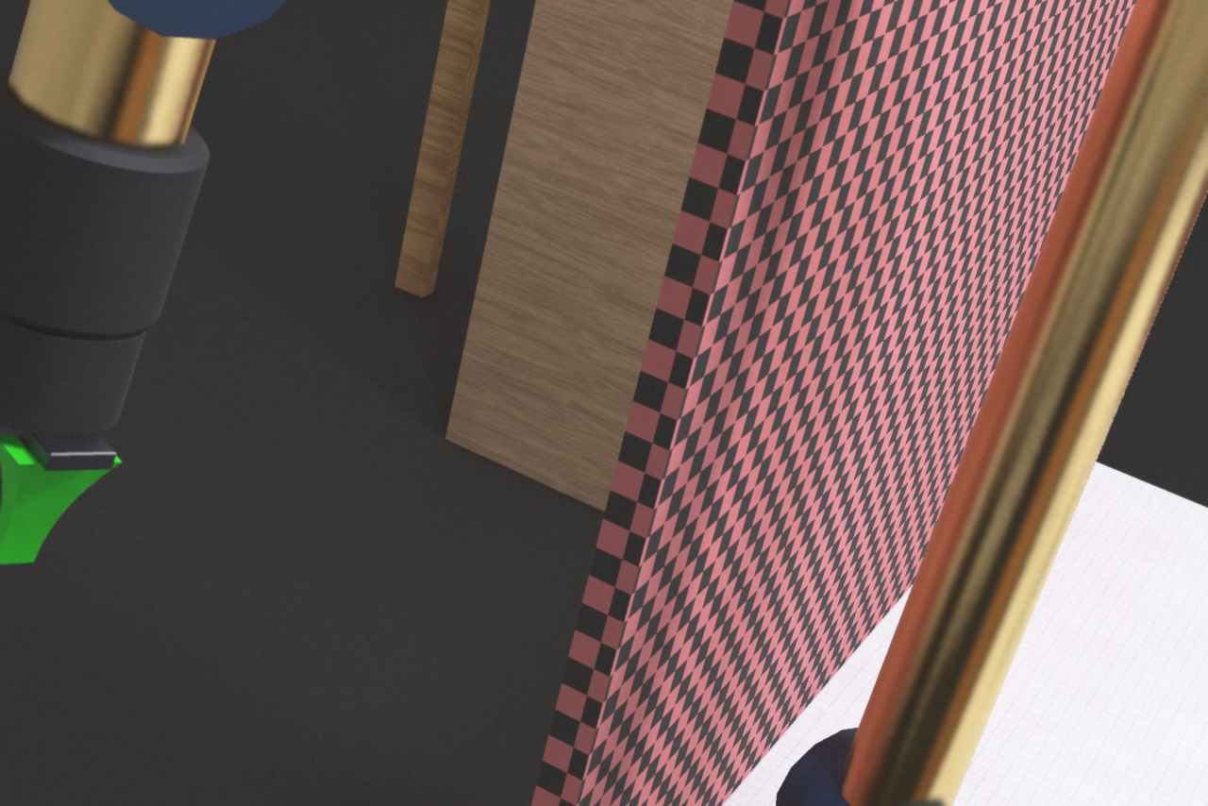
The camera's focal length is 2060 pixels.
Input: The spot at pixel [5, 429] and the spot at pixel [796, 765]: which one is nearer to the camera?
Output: The spot at pixel [796, 765].
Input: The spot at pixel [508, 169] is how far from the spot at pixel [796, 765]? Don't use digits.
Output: One hundred seventy-eight centimetres.
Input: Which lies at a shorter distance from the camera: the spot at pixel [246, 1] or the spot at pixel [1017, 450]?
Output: The spot at pixel [246, 1].
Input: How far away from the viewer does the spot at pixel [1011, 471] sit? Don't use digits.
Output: Eighty-three centimetres.
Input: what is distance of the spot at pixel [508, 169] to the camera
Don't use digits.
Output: Two hundred sixty-four centimetres.
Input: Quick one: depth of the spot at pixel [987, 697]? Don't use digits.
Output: Eighty-eight centimetres.
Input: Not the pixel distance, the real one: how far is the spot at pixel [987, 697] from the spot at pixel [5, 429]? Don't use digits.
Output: One hundred ninety-six centimetres.
